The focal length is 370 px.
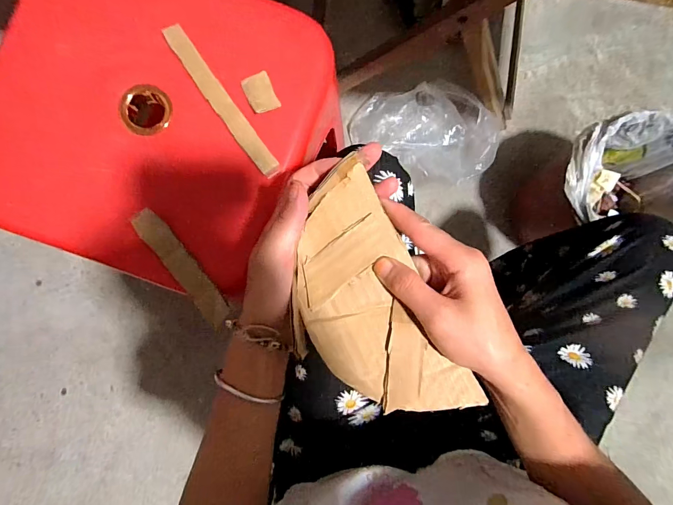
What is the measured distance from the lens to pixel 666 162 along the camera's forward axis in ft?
2.280

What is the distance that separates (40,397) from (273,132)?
812 mm

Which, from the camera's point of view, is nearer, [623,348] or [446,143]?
[623,348]

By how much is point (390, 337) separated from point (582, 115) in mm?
937

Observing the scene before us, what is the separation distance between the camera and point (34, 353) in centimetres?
77.2

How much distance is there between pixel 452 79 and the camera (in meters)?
0.792

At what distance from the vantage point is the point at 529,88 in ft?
2.930

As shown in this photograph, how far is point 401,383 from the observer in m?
0.256

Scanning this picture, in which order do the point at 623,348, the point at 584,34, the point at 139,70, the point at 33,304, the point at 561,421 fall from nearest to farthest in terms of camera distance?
the point at 561,421 → the point at 139,70 → the point at 623,348 → the point at 33,304 → the point at 584,34

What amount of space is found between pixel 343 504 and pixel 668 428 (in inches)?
39.97

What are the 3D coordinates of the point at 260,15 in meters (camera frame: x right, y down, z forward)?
(-0.073, -0.228, 0.354)

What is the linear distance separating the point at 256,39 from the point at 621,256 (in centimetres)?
47.8

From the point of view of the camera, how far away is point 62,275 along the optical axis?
2.586ft

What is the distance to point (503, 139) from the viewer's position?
873mm

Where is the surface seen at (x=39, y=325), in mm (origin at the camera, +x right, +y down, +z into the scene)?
(-628, 155, 779)

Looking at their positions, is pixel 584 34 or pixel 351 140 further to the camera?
pixel 584 34

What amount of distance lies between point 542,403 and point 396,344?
0.104 m

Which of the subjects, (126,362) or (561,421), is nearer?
(561,421)

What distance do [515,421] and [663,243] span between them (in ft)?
1.096

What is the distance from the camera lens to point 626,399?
885 millimetres

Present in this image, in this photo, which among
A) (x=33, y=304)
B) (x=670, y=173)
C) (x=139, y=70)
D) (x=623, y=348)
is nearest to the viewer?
(x=139, y=70)

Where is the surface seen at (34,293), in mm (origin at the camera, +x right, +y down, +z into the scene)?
(-643, 88, 784)

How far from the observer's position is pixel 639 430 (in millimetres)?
870
